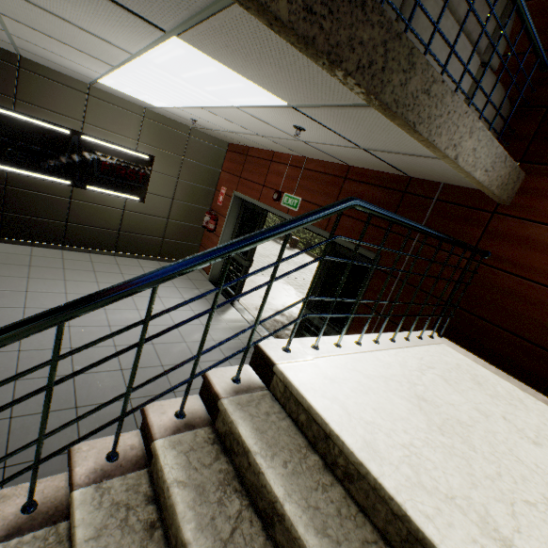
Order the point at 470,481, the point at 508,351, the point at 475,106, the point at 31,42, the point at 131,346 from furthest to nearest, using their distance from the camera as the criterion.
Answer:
the point at 31,42
the point at 508,351
the point at 475,106
the point at 470,481
the point at 131,346

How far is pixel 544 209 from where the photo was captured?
2721mm

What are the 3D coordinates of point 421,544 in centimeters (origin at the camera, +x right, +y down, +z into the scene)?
(50, 91, 106)

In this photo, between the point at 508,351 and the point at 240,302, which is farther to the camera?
the point at 240,302

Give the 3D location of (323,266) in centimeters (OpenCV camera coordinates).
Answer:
(80, -12, 495)

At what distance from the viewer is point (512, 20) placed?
235cm

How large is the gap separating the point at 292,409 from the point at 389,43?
1.83 m

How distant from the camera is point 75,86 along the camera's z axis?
530 centimetres

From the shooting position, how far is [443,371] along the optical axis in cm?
239

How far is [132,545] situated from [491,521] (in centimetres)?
136

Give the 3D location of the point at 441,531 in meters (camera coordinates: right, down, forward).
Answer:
(0.57, 0.87, 1.06)

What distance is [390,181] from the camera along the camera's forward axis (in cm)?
390

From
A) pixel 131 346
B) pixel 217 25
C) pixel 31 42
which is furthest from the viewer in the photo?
pixel 31 42

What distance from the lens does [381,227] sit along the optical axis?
3.94 meters

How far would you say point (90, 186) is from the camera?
6035 mm

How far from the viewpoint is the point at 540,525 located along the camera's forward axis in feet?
4.08

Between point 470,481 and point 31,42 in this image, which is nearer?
point 470,481

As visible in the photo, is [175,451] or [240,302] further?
[240,302]

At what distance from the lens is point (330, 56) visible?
1237 millimetres

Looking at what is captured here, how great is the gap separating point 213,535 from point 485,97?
133 inches

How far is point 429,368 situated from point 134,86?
4771mm

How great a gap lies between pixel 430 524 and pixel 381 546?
0.20 m

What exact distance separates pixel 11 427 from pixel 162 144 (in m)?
5.71
